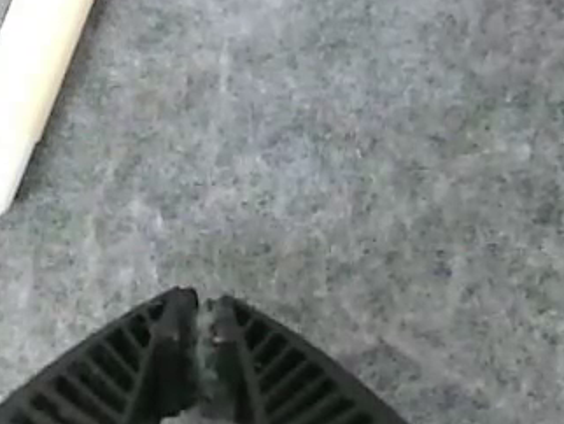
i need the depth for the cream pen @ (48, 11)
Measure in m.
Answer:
0.132 m
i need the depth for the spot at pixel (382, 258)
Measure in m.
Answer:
0.140 m
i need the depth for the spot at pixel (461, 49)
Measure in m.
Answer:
0.144 m
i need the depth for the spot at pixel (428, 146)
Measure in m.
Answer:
0.142 m
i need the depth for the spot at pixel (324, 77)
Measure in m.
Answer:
0.142 m
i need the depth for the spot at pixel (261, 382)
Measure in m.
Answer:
0.109 m
